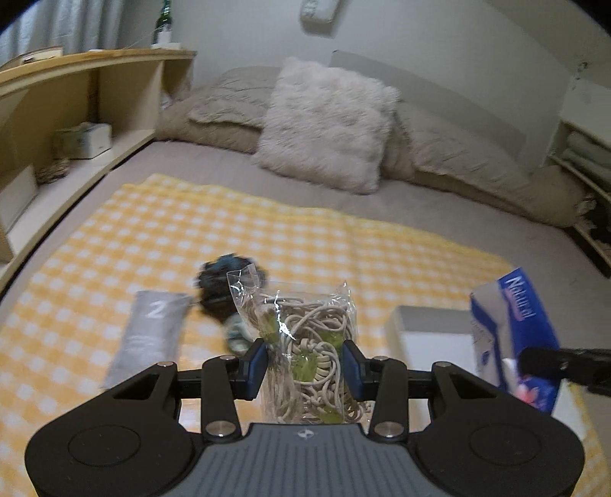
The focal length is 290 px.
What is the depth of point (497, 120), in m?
1.060
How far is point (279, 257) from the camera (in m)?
0.486
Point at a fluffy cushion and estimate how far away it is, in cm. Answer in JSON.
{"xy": [327, 118], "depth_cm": 67.6}
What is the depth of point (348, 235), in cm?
57.5
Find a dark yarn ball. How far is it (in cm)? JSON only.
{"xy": [217, 304], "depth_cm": 33.5}
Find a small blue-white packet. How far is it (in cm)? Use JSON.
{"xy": [510, 318], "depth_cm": 16.3}
